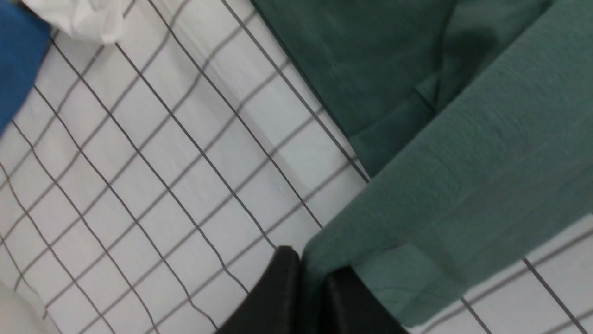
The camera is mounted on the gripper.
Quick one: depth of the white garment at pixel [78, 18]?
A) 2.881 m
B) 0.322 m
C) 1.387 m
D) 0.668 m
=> B)
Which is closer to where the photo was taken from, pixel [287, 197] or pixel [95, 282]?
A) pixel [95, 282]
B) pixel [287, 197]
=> B)
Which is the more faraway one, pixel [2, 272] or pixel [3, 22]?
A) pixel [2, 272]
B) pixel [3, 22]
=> A)
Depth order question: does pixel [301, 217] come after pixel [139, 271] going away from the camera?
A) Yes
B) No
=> B)
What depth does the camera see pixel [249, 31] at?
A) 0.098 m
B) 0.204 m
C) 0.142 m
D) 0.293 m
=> D)
